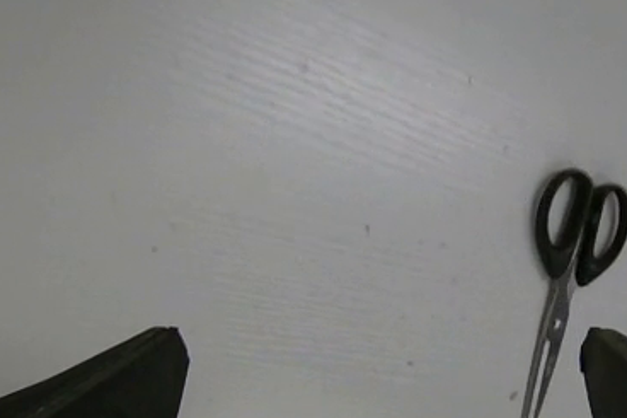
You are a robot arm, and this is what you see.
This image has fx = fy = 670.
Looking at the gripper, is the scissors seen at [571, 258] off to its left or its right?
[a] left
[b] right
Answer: b
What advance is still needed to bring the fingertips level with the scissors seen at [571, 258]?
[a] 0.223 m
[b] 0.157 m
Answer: b
